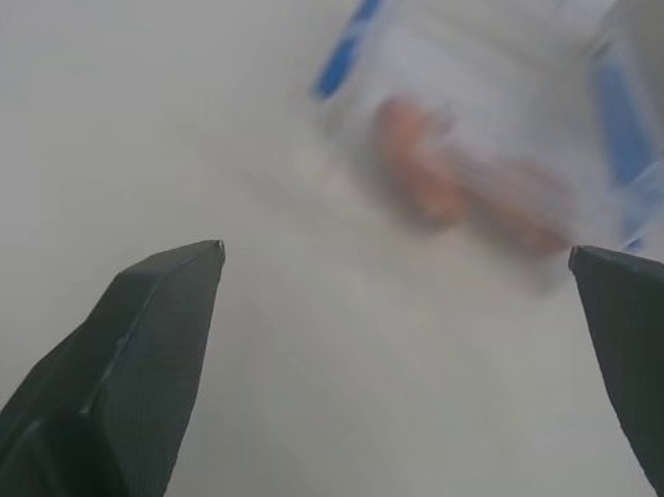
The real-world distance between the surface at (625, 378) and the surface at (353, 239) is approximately 0.111 m.
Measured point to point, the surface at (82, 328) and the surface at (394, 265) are 0.126 m apart.
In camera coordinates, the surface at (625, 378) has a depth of 0.079 m.
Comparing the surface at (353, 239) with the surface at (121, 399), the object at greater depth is the surface at (353, 239).
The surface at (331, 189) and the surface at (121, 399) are 0.136 m apart.
